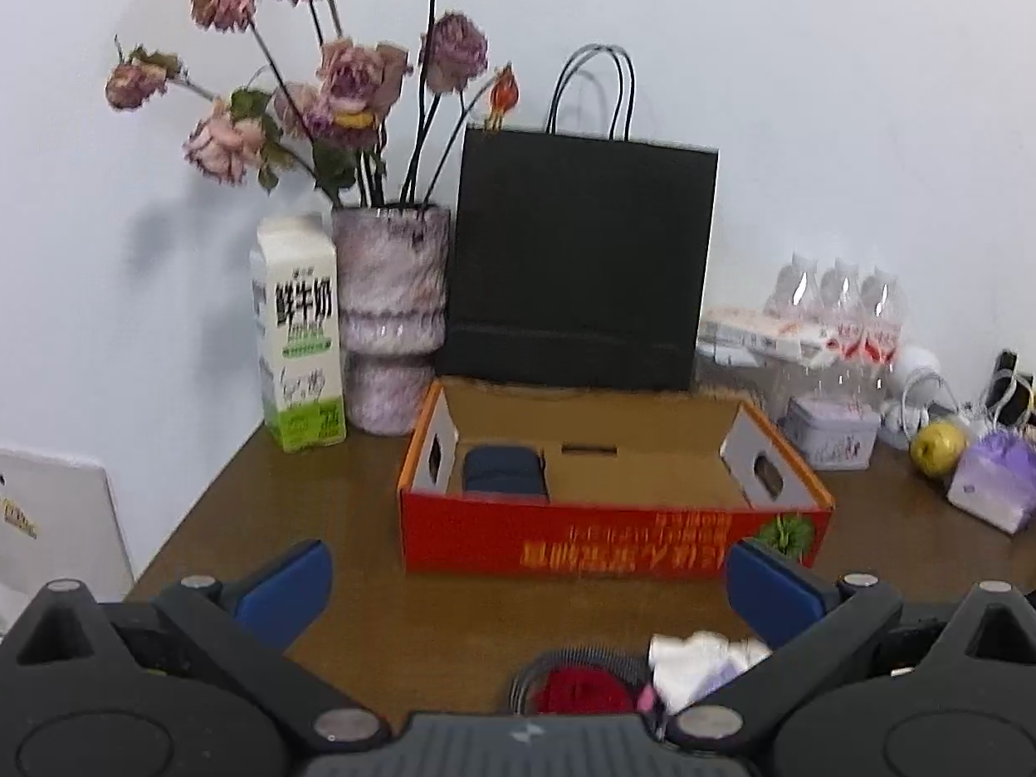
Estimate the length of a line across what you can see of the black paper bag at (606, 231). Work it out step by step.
Actual size ≈ 25.0 cm
Edge pixels: (456, 213), (707, 244)
Size in pixels = √((707 − 456)² + (244 − 213)²) = 253 px
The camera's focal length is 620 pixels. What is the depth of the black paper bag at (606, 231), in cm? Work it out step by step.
Depth = focal length × actual size / size in pixels = 620 × 25.0 / 253 = 61.3 cm
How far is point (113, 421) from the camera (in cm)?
77.1
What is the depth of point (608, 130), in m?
0.656
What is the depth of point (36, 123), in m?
0.609
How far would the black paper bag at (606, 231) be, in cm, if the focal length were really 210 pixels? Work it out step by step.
Depth = focal length × actual size / size in pixels = 210 × 25.0 / 253 = 20.8 cm
